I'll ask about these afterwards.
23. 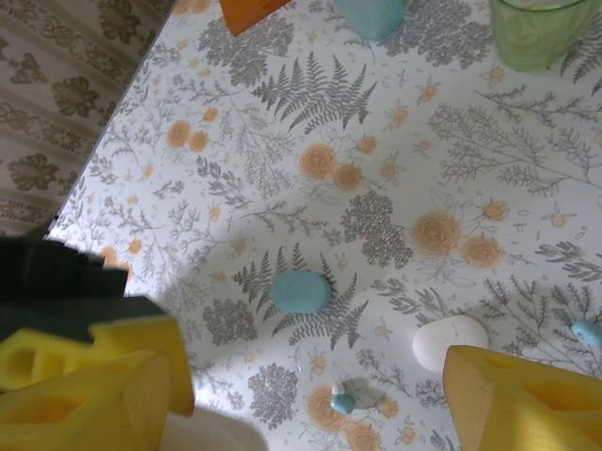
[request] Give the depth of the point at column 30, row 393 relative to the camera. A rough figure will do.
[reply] 69 mm
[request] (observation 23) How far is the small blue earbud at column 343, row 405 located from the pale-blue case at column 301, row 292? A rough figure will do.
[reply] 109 mm
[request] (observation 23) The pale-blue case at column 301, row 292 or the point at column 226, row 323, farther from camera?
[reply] The point at column 226, row 323
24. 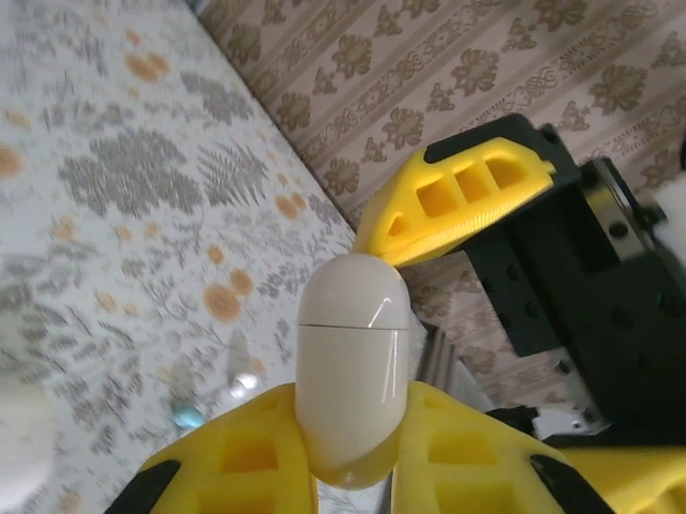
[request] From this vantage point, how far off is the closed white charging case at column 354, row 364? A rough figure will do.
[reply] 69 mm
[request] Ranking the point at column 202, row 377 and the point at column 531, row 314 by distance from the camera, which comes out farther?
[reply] The point at column 202, row 377
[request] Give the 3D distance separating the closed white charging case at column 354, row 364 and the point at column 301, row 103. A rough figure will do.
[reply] 714 mm
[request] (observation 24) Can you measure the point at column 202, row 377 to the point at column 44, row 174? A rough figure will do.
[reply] 202 mm
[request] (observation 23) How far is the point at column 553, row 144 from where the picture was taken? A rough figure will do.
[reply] 315 mm
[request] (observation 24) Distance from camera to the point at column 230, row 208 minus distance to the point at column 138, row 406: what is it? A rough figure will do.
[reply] 195 mm
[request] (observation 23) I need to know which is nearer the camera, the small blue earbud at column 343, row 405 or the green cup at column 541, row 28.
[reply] The green cup
